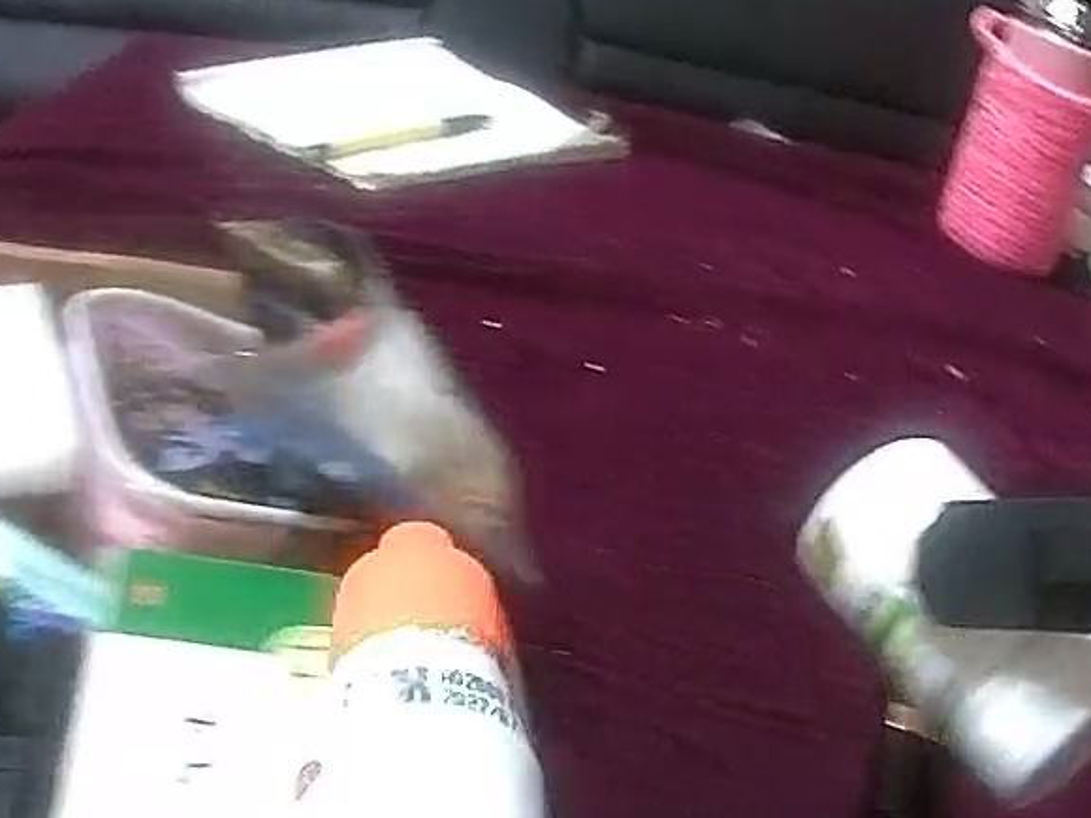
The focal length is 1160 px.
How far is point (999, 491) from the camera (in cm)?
39.7
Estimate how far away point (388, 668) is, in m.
0.122
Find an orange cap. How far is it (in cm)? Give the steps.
Pixel: (422, 589)
Endpoints: (338, 588), (495, 587)
Apparent span = sqrt((495 - 338)^2 + (588 - 587)^2) = 157 px
Real span ≈ 1.8 cm
Distance = focal length * real span / apparent span = 1160 * 1.8 / 157 = 13.3 cm
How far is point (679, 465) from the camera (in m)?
0.374
